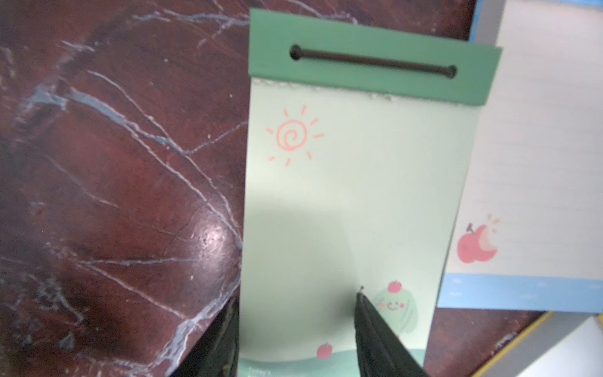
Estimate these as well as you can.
Suppose the apple near <476, 249> leans over sideways onto the dark green header near <279, 30>. Which side of the apple near <476, 249> should be propped, right or left, camera's view?
left

If arms enter from the left and right edges of the photo and the nearer arm always does the grasp, should the right arm take the apple near <476, 249>?
yes

Taking image rows numbered from the top, is the row of the small red sun doodle near <292, 134> minus the row of the dark green header near <279, 30> negative or positive?
positive

